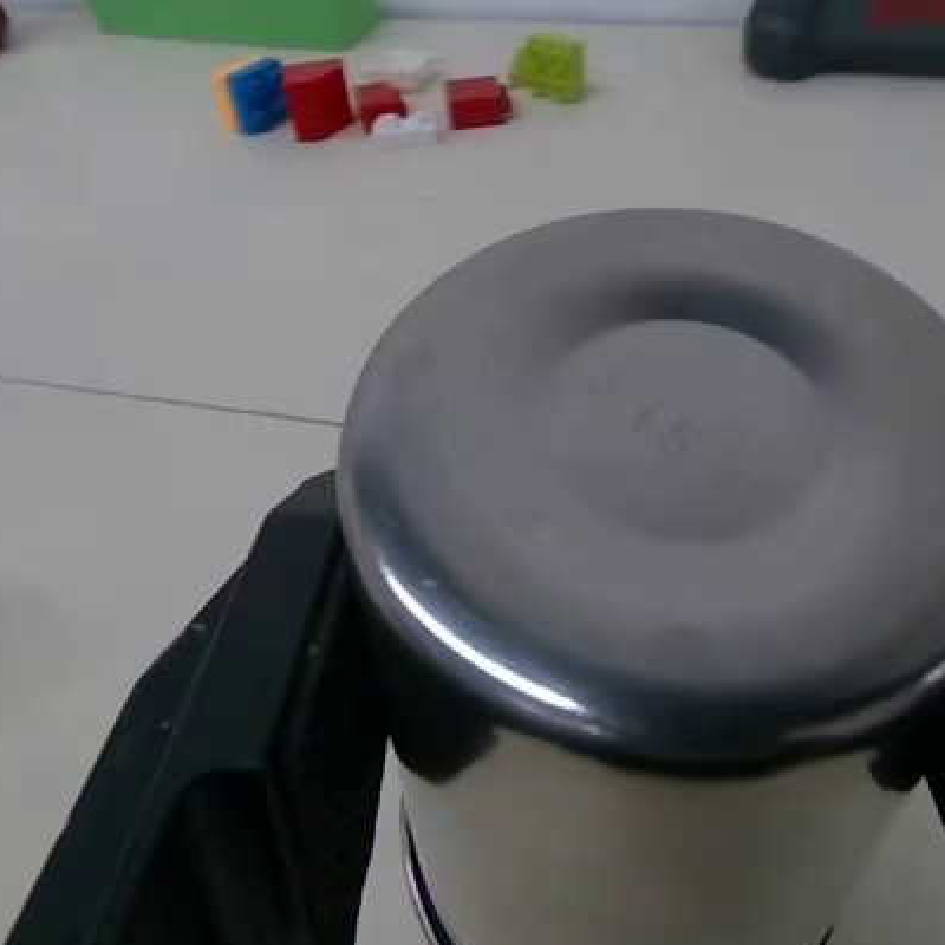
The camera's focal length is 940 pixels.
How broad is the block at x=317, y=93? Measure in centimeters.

2.8 cm

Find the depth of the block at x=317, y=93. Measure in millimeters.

444 mm

